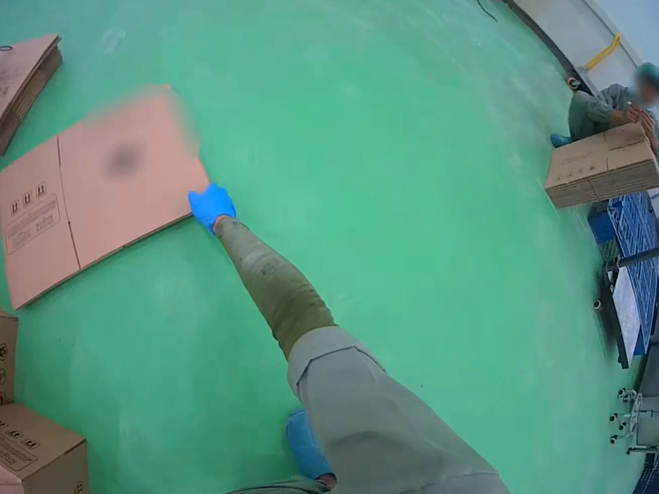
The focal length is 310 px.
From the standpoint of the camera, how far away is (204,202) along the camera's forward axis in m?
0.561

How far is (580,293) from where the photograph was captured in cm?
106.6

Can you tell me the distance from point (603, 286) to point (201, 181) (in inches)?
74.21

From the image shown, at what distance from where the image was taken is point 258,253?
1.441 feet

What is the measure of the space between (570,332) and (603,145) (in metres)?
0.924

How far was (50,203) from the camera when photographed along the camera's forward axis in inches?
19.84

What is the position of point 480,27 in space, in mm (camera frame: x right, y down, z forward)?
(1066, -1564, 1572)

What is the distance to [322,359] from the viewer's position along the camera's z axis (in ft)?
0.968

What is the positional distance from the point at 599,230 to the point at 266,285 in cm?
193.7

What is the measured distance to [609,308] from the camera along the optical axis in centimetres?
114.2

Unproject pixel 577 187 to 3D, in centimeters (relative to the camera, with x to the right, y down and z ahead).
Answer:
(110.3, -28.0, 102.4)

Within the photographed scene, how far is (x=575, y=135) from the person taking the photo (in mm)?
1249

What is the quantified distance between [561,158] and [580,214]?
37.9 centimetres

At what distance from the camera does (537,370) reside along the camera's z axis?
87.8 cm

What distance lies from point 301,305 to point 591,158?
1.490m

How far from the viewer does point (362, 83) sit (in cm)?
119.4

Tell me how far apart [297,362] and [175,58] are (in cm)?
120.3

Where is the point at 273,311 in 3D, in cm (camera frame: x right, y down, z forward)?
(-7.4, 8.5, 39.8)
